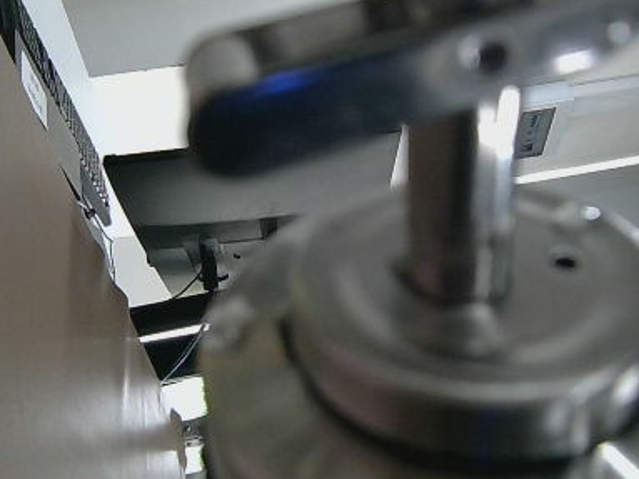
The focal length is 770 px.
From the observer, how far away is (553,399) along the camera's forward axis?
124mm

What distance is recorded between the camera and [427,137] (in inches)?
4.86

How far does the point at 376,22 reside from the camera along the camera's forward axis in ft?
0.363

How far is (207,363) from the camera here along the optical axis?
0.150 m

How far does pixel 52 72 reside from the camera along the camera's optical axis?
1126 mm

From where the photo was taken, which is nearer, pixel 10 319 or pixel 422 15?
pixel 422 15

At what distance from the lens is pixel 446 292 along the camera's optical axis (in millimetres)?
137

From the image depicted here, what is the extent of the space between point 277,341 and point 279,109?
0.058 meters

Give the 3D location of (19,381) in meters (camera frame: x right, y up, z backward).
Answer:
(-0.203, -0.096, -0.532)

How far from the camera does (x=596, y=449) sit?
0.129m

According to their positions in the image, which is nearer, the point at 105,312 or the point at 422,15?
the point at 422,15

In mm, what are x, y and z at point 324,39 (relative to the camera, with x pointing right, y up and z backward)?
(1, 28, -109)

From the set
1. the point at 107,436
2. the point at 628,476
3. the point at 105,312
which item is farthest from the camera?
the point at 105,312

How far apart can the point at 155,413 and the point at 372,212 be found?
93.4cm

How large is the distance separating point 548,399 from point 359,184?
2.632ft

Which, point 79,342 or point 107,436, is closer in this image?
point 79,342

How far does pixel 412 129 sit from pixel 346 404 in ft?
0.160

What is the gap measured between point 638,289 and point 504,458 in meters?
0.043

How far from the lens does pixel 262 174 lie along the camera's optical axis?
0.112 metres

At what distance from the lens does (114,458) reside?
0.764 m

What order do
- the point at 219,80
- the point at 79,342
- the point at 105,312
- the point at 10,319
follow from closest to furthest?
1. the point at 219,80
2. the point at 10,319
3. the point at 79,342
4. the point at 105,312

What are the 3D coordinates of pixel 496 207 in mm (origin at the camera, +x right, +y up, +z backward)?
(30, 5, -130)

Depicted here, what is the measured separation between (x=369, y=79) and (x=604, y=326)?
0.064 metres
